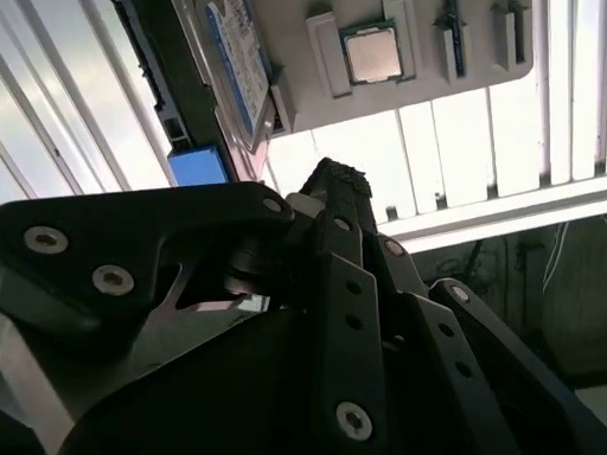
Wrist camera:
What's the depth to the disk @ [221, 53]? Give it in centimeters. 19.5 centimetres
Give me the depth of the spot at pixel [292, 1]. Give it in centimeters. 28.5 centimetres
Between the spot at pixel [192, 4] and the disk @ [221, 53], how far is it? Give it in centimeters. 2.7 centimetres
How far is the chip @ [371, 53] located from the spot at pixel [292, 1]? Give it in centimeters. 5.9 centimetres
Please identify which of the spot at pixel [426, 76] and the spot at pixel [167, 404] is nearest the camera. the spot at pixel [167, 404]
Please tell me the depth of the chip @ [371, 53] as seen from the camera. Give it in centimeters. 29.4 centimetres
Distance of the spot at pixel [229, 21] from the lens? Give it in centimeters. 22.1 centimetres
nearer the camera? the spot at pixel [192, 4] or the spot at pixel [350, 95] the spot at pixel [192, 4]
